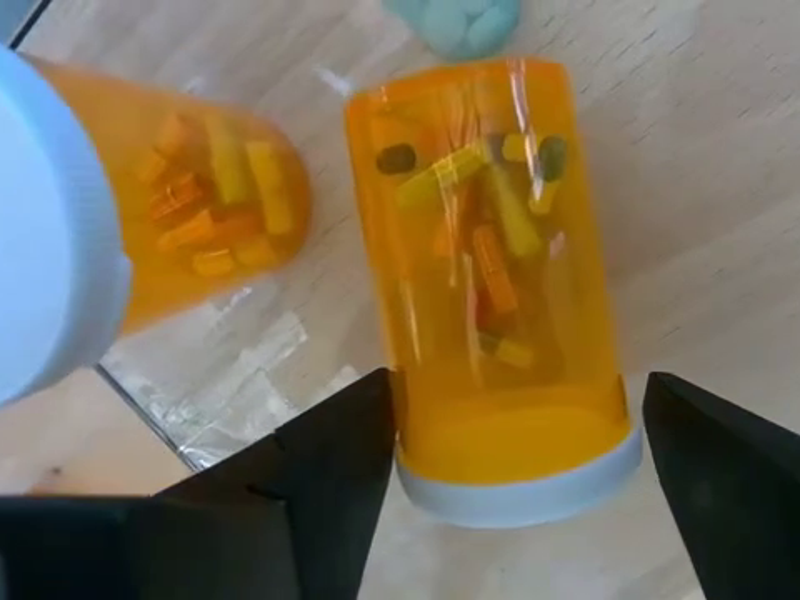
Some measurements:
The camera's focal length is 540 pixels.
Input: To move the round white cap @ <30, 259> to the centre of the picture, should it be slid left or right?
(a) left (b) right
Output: b
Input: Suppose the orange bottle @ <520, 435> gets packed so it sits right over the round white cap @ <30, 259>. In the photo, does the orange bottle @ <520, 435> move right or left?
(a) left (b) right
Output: a
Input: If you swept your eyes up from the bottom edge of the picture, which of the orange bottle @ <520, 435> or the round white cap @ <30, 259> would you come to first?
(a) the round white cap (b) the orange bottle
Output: b
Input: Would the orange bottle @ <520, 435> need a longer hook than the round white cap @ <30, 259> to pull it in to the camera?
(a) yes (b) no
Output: a
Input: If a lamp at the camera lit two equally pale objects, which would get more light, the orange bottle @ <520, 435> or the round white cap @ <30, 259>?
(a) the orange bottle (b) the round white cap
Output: b
